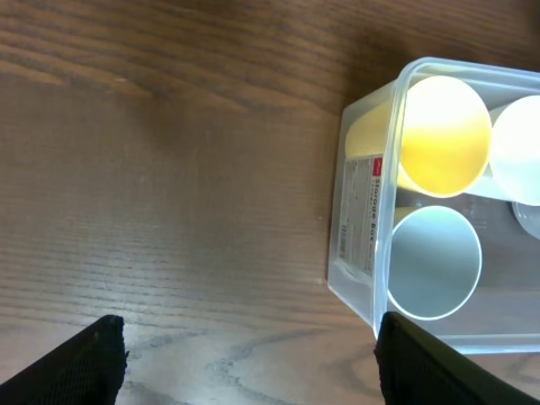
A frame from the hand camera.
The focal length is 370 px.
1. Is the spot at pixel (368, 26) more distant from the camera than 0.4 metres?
no
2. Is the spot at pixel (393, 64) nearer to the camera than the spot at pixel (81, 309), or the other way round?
spot at pixel (81, 309)
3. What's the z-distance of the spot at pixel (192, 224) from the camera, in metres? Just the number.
0.288
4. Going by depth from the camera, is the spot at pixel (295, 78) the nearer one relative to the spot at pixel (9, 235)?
no
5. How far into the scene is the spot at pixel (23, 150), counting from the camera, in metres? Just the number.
0.249
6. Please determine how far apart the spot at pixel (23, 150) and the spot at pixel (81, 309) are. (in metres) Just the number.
0.125
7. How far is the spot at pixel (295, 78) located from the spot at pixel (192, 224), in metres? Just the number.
0.146
